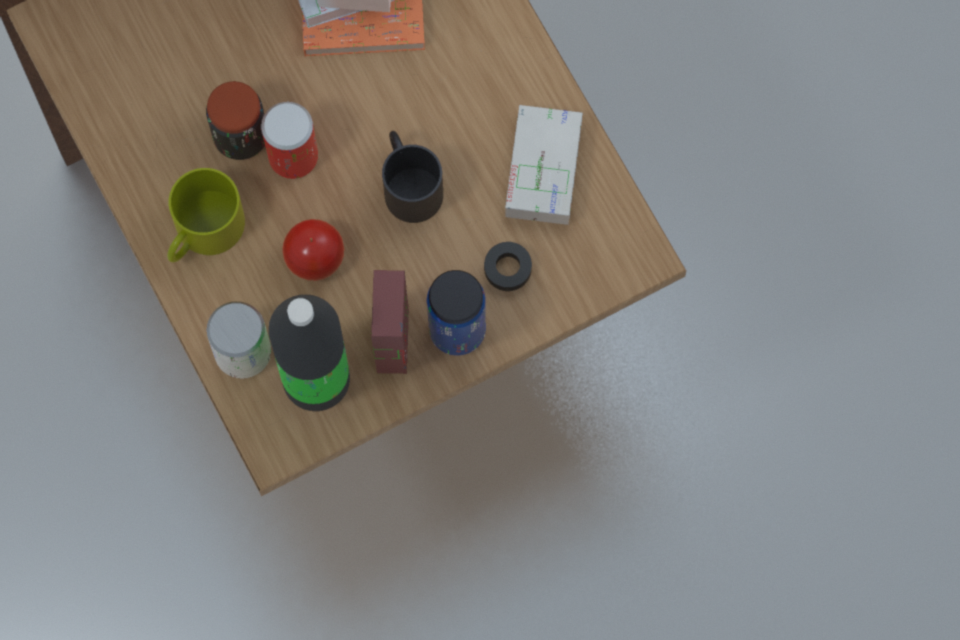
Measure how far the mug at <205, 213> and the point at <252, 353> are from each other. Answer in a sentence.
distance from the mug at <205, 213> to the point at <252, 353> is roughly 0.25 metres
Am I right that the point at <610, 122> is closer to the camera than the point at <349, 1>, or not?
No.
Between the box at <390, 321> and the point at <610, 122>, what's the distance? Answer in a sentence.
The direct distance between the box at <390, 321> and the point at <610, 122> works out to 1.02 metres.
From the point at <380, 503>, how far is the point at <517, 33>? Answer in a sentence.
The distance from the point at <380, 503> to the point at <517, 33> is 0.83 metres.
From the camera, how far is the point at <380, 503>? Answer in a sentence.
The camera is separated from the point at <380, 503> by 4.23 metres.
